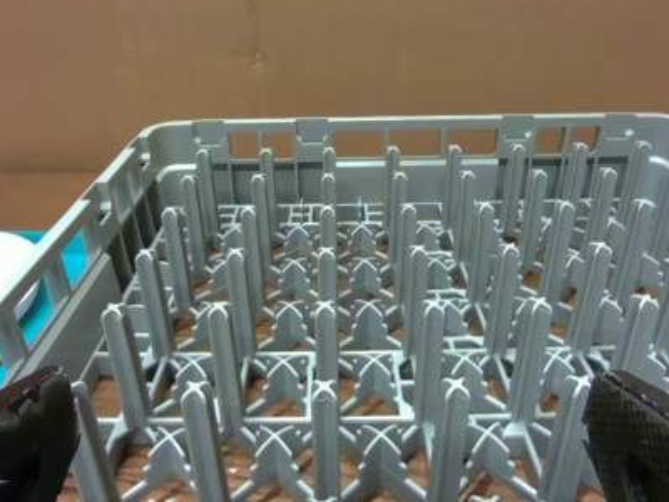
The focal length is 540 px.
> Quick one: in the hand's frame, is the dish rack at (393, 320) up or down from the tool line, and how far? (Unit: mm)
163 down
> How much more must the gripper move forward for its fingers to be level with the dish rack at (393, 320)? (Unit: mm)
237
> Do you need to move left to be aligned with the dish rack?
No
